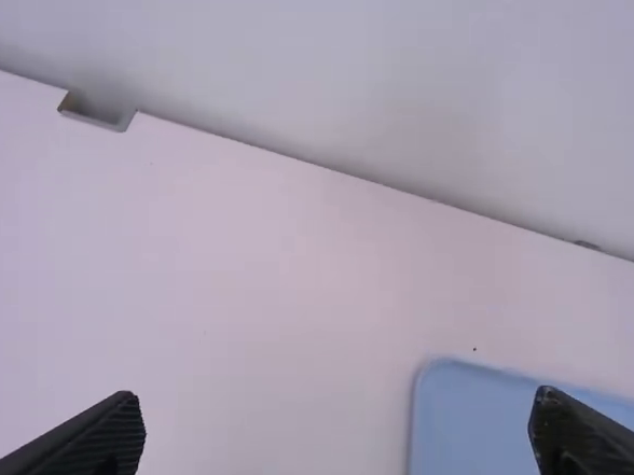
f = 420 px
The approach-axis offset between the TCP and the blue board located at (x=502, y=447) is 19 cm.
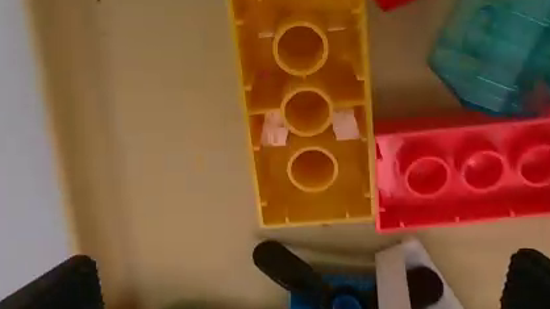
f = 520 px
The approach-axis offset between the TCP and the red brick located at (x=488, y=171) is 6 cm.
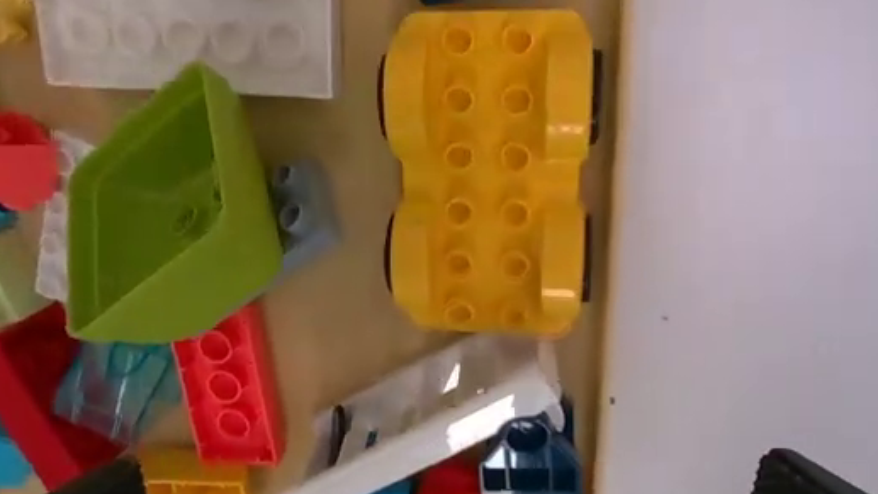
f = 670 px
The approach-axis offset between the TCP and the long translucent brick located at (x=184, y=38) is 14 cm.
